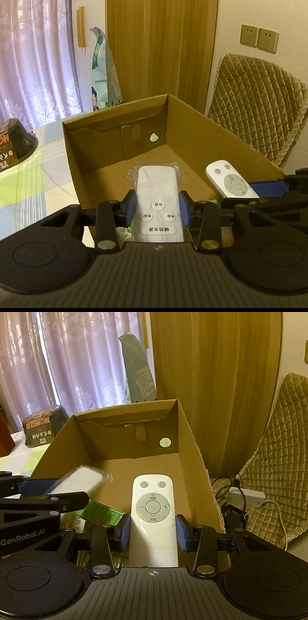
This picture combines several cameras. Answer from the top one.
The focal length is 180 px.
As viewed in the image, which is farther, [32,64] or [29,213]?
[32,64]

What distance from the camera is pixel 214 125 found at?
257mm

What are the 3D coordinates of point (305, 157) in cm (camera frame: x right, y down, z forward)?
(58.0, 1.4, 49.6)

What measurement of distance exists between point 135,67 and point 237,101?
418 mm

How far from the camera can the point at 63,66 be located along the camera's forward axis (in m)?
1.05

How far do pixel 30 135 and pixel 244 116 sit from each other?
0.74 meters

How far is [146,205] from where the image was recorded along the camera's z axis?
5.68 inches

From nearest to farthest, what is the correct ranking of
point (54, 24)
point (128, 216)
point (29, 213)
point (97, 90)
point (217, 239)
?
1. point (217, 239)
2. point (128, 216)
3. point (29, 213)
4. point (97, 90)
5. point (54, 24)

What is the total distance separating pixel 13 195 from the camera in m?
0.29

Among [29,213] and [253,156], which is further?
[29,213]

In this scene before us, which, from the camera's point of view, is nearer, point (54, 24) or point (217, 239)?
point (217, 239)

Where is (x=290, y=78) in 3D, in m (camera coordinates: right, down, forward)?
(0.448, -0.249, 0.412)

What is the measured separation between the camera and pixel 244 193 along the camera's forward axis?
178 mm

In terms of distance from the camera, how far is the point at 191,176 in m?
0.35

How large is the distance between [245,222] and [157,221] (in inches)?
3.07

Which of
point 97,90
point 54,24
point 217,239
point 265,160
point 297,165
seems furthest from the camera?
point 54,24

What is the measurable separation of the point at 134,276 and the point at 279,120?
64.6cm

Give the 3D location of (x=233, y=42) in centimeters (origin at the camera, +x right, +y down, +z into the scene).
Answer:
(33.7, -47.6, 59.2)

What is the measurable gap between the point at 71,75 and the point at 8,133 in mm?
997

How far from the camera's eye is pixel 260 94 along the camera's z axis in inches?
21.12

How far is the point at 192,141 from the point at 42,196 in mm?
316

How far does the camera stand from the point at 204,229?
72 millimetres

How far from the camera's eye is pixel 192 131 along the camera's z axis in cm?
31.2
